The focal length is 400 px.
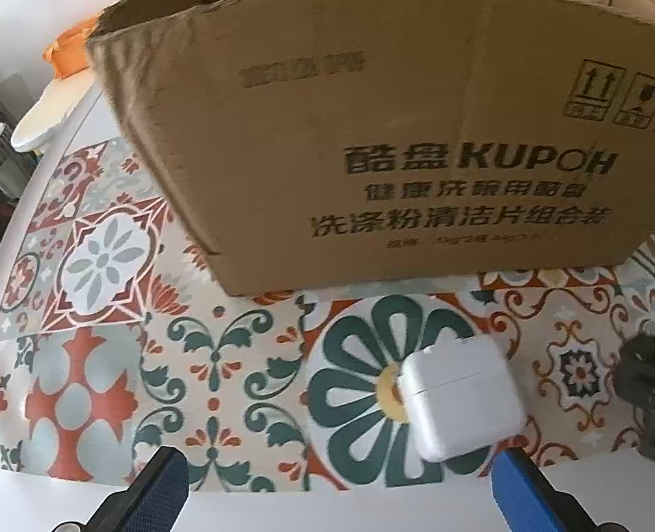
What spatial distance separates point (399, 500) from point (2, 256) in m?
0.36

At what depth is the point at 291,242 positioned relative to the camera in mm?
168

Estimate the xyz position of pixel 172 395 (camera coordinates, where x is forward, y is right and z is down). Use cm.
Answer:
(18.4, -8.0, 6.3)

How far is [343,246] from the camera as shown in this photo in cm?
17.3

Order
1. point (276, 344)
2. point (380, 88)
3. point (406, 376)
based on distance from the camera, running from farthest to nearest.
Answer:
point (276, 344)
point (406, 376)
point (380, 88)

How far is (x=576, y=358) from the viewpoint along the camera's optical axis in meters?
0.17

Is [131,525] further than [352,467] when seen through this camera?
No

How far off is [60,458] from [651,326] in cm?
34.8

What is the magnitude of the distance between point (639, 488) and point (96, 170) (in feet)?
1.44

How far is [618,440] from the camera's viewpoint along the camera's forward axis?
14.4 cm

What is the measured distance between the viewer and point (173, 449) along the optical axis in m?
0.10

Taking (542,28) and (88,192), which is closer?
(542,28)

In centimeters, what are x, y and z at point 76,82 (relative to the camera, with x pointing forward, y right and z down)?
(105.6, -83.2, -66.2)

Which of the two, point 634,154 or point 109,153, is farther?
point 109,153

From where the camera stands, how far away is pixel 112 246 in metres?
0.25

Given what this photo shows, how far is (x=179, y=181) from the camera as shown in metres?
0.13

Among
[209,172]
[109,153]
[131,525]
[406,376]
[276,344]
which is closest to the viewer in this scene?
[131,525]

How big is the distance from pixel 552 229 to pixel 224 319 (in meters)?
0.17

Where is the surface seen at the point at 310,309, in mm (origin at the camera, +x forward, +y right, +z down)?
(202, -9, 22)

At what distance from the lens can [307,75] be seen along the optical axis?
0.327 feet

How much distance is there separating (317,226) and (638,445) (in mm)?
190

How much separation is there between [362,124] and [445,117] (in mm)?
25

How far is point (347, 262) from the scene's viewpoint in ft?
0.60
